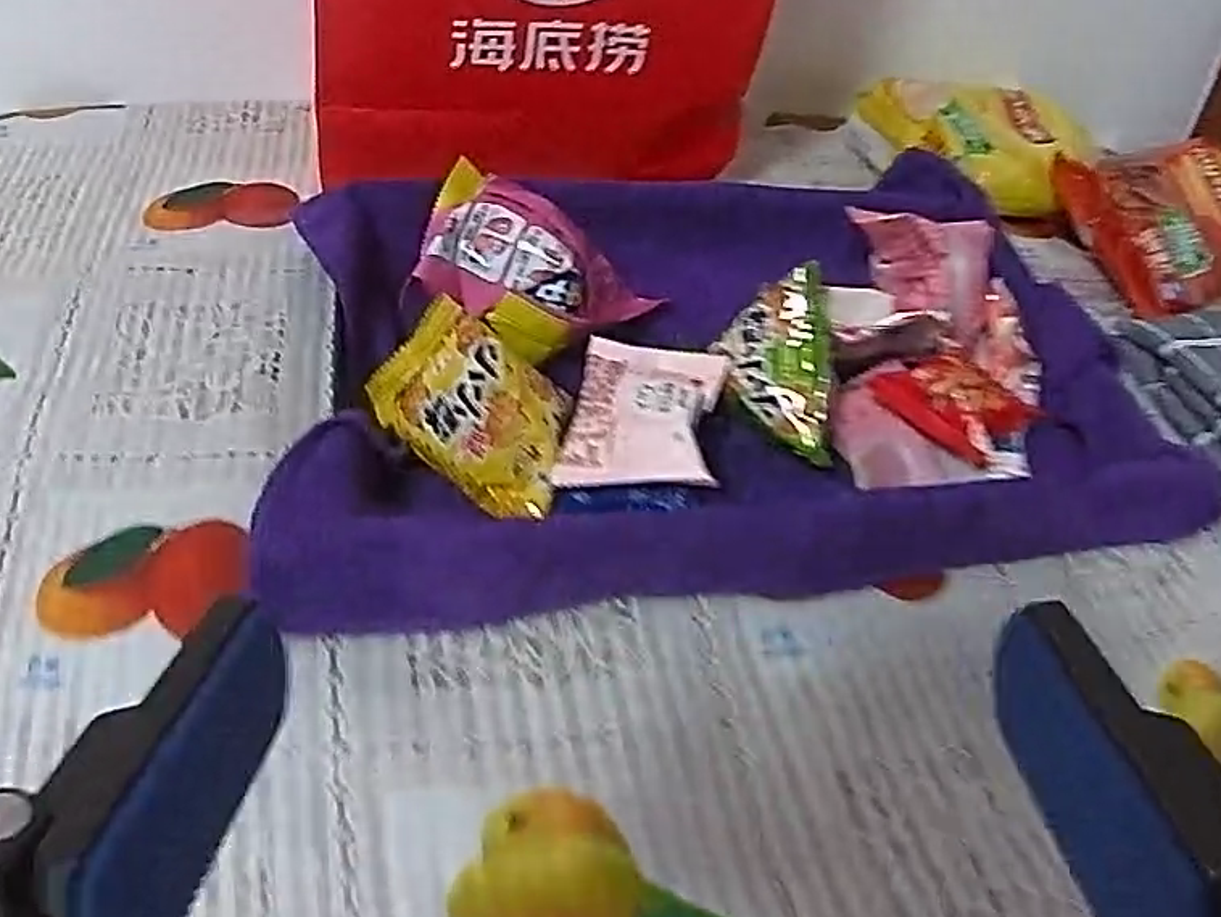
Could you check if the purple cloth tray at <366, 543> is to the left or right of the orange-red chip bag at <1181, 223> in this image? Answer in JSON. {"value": "left"}
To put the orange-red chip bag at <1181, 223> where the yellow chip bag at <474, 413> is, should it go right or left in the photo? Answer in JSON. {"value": "left"}
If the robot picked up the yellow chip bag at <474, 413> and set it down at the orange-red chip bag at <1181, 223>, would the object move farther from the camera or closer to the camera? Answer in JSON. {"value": "farther"}
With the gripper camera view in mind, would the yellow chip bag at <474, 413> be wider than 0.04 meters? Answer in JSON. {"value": true}
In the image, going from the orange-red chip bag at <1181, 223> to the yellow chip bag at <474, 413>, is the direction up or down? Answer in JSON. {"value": "down"}
